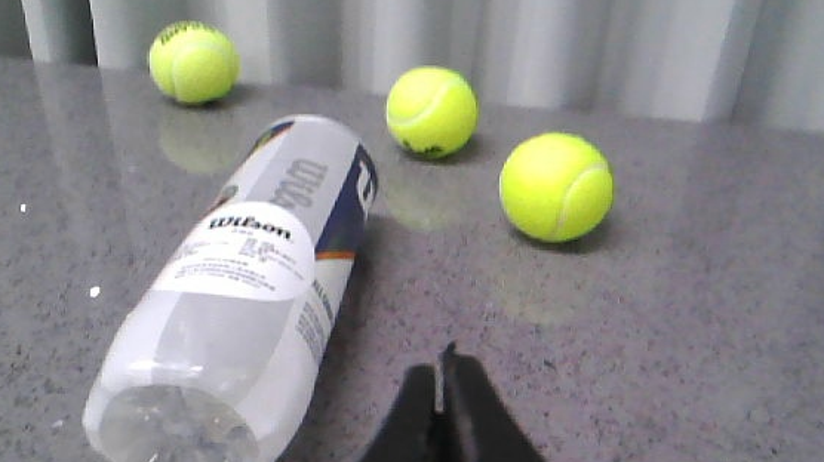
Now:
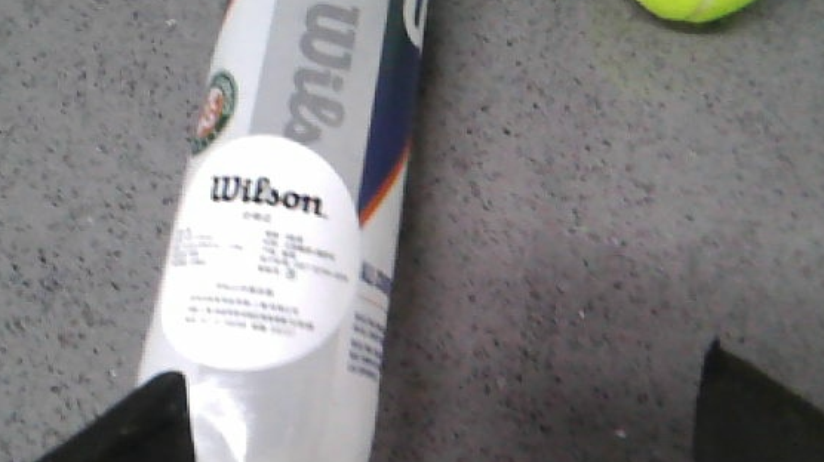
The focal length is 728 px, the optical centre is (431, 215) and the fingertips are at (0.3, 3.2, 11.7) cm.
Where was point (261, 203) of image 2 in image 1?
[247, 226]
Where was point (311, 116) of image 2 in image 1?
[289, 198]
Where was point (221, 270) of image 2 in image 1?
[210, 253]
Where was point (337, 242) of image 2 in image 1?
[298, 256]
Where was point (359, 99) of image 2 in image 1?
[323, 201]
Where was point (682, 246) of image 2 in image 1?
[567, 357]
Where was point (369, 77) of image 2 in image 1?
[331, 195]
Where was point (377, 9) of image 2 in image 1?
[340, 171]
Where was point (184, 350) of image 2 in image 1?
[172, 287]
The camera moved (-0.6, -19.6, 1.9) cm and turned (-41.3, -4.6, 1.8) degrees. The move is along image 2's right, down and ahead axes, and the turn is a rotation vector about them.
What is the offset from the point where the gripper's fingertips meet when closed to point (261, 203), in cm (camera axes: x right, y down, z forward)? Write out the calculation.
In image 1: (247, 226)
Lens distortion: small
Corrected for the turn = (247, 226) rotated by (41.3, 4.6, -1.8) degrees = (255, -391)
Disparity in y = -391 - 203 = -594 px
Pixels from centre = -391 - 215 = -606 px
Depth = (focal length * move down - pixels from centre * move ahead) / disparity = (728 * (-19.6) - (-606) * 1.9) / (-594) = (-14268.8 - (-1151.4)) / (-594) = -13117.4 / (-594) = 22.1 cm
Right of the camera = (x - centre x) * depth / focal length = (261 - 431) * 22.1 / 728 = -5.2 cm
Down from the camera = (y - centre y) * depth / focal length = (203 - 215) * 22.1 / 728 = -0.4 cm
Offset = (right, down, depth) - fingertips = (-5.2, -0.4, 22.1) - (0.3, 3.2, 11.7) = (-5.5, -3.6, 10.4) cm
Would the fingertips close on that exact spot? no
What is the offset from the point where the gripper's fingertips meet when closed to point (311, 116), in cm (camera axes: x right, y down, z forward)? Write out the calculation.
In image 1: (289, 198)
Lens distortion: small
Corrected for the turn = (289, 198) rotated by (41.3, 4.6, -1.8) degrees = (302, -443)
Disparity in y = -443 - 116 = -559 px
Pixels from centre = -443 - 215 = -658 px
Depth = (focal length * move down - pixels from centre * move ahead) / disparity = (728 * (-19.6) - (-658) * 1.9) / (-559) = (-14268.8 - (-1250.2)) / (-559) = -13018.6 / (-559) = 23.3 cm
Right of the camera = (x - centre x) * depth / focal length = (311 - 431) * 23.3 / 728 = -3.8 cm
Down from the camera = (y - centre y) * depth / focal length = (116 - 215) * 23.3 / 728 = -3.2 cm
Offset = (right, down, depth) - fingertips = (-3.8, -3.2, 23.3) - (0.3, 3.2, 11.7) = (-4.1, -6.4, 11.6) cm
Would the fingertips close on that exact spot? no
